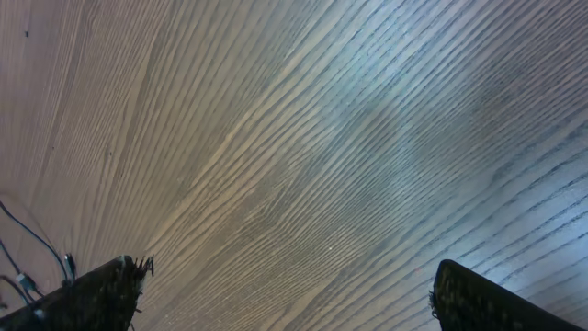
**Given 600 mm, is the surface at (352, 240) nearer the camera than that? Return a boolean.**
true

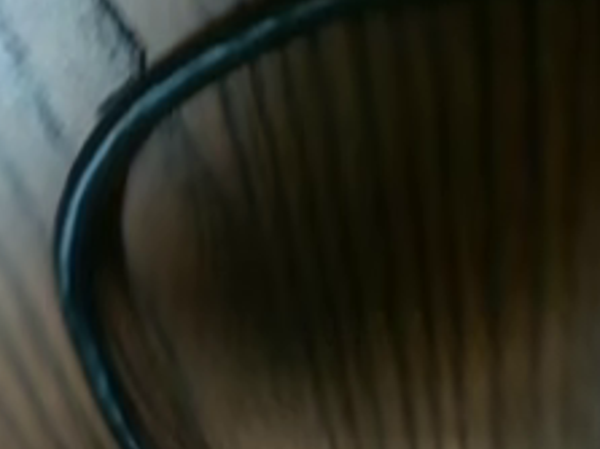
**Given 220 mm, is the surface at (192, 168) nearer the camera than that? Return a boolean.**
true

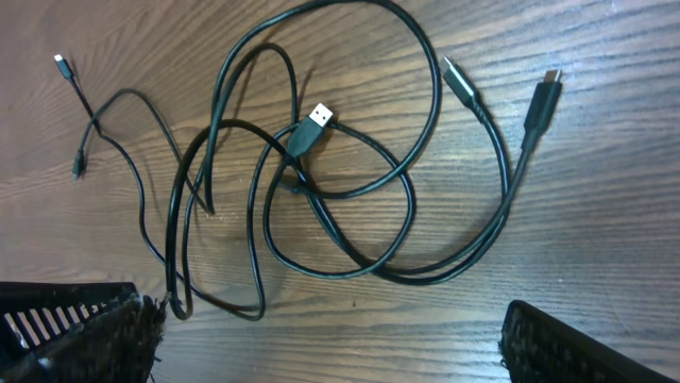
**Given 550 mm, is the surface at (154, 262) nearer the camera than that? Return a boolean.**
true

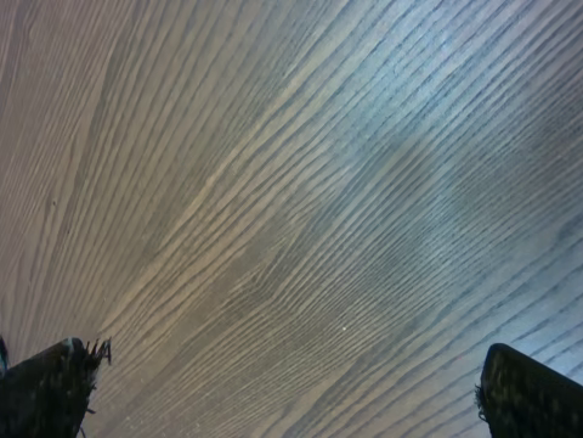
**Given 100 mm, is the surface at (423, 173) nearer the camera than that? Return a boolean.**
false

